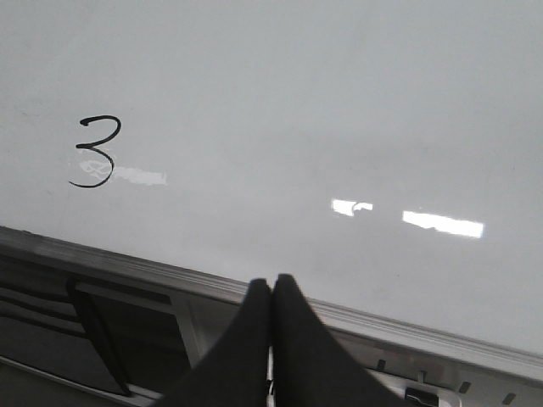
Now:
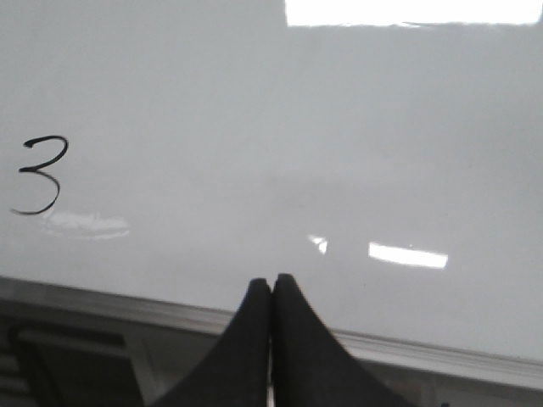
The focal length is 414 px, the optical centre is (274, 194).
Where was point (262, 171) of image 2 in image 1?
[301, 159]
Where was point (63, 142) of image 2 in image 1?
[116, 122]
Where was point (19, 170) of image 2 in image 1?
[76, 146]
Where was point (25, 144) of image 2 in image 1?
[80, 122]
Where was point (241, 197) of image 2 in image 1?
[280, 183]
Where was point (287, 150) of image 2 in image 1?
[326, 140]
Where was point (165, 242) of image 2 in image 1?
[209, 220]
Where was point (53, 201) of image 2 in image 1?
[107, 176]
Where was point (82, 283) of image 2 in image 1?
[134, 252]
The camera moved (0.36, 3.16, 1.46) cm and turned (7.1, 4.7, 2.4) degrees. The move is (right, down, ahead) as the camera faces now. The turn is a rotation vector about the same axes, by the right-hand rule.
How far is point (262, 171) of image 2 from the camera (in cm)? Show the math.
In image 1: (301, 159)
Lens distortion: small
With the camera's turn undone = (301, 159) rotated by (-7.1, -4.7, -2.4) degrees = (267, 210)
Shift in y = 210 - 171 = 39 px
Pixels from centre = 210 - 194 = 16 px
Depth = (focal length · move down - pixels from centre · move ahead) / shift = (414 · 3.16 - 16 · 1.46) / 39 = (1308.24 - 23.36) / 39 = 1284.88 / 39 = 32.9 cm
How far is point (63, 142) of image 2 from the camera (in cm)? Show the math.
In image 1: (116, 122)
Lens distortion: small
With the camera's turn undone = (116, 122) rotated by (-7.1, -4.7, -2.4) degrees = (76, 180)
Shift in y = 180 - 142 = 38 px
Pixels from centre = 180 - 194 = -14 px
Depth = (focal length · move down - pixels from centre · move ahead) / shift = (414 · 3.16 - (-14) · 1.46) / 38 = (1308.24 - (-20.44)) / 38 = 1328.68 / 38 = 35.0 cm
